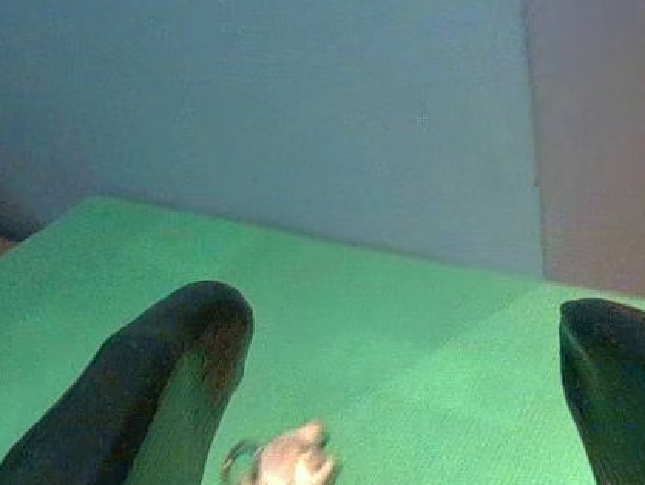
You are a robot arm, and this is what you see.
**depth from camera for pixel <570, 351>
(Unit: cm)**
9.8 cm

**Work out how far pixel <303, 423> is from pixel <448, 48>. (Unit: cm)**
21.2 cm

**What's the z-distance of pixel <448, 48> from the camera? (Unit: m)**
0.320 m

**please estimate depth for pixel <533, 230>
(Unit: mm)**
360 mm

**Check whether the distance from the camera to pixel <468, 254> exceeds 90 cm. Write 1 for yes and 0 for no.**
0

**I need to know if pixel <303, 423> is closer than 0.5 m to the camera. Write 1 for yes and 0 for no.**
1

